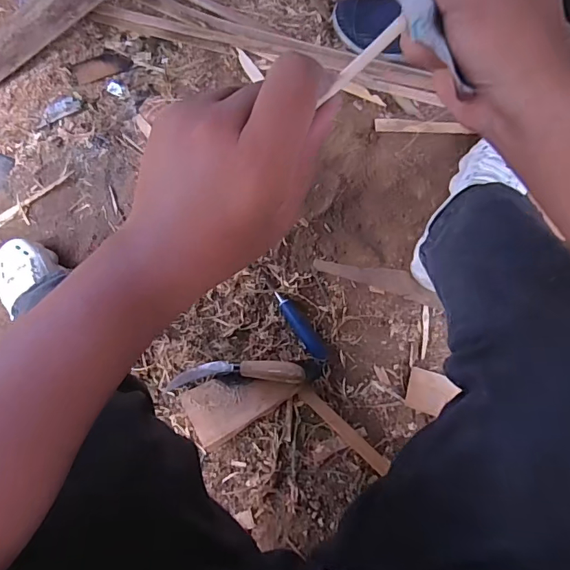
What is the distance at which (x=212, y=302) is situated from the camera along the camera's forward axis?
0.726 metres

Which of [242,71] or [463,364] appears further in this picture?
[242,71]

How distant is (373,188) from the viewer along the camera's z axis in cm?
81.1

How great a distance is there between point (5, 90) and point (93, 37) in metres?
0.216

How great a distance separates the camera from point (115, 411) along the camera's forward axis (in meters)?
0.297

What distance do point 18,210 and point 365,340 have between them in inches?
26.44

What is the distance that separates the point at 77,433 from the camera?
230 millimetres

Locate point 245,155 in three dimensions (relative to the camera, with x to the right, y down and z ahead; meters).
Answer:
(-0.019, -0.056, 0.187)

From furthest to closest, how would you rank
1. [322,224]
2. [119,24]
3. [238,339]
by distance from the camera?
[119,24]
[322,224]
[238,339]

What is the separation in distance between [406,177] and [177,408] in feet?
1.813

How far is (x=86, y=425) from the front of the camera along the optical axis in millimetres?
233

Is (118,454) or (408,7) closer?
(408,7)

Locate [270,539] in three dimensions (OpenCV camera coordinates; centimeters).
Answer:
(-2.6, 33.1, 60.6)

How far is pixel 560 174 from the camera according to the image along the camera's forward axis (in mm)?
254

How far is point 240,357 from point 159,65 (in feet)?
2.006

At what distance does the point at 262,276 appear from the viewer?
73.7 centimetres

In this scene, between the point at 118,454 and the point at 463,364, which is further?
the point at 463,364

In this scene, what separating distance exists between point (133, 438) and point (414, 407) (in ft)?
1.578

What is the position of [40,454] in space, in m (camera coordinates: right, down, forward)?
(-0.127, 0.087, 0.220)

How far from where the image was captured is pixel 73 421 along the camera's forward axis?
228 mm

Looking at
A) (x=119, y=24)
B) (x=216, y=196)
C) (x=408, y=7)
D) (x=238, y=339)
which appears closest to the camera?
(x=216, y=196)

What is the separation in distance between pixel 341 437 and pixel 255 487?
0.455ft

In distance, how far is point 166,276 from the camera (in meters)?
0.225
